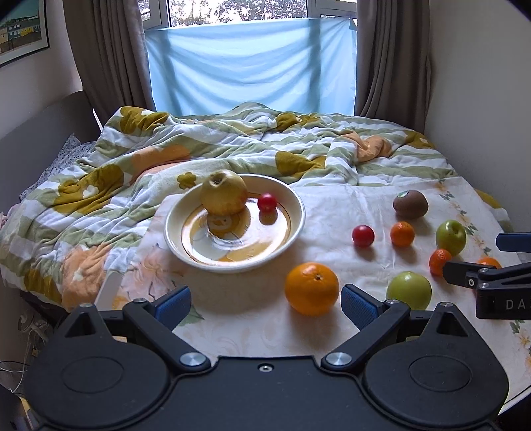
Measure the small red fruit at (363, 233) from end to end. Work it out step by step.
True size ~ 3.0 cm
Edges: (363, 225), (363, 247)
Size in the image = 247 - 225 = 22 px
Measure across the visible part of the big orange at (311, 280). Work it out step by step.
True size ~ 5.6 cm
Edges: (311, 262), (311, 315)
Size in the image = 315 - 262 = 53 px
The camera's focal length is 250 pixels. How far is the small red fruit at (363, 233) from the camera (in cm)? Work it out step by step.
Distance = focal length * true size / size in the image = 250 * 3.0 / 22 = 34.1 cm
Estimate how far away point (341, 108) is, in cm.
143.6
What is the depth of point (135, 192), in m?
0.769
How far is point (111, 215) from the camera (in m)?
0.716
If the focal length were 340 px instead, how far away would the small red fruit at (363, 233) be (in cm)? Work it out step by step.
Distance = focal length * true size / size in the image = 340 * 3.0 / 22 = 46.4 cm
